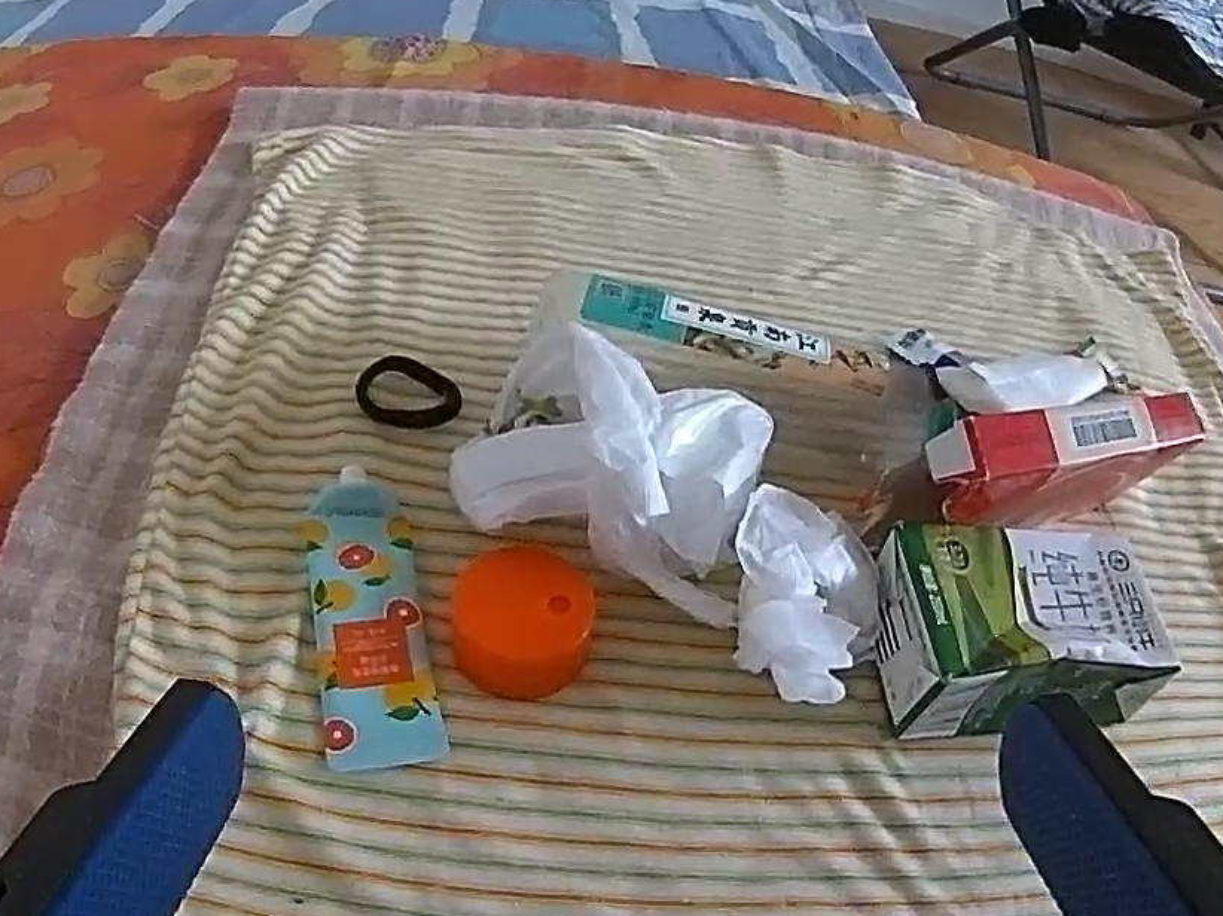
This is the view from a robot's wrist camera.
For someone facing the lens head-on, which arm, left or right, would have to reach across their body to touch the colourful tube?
left
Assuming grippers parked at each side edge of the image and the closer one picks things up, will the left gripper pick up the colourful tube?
yes
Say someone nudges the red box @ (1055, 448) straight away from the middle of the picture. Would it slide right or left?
right
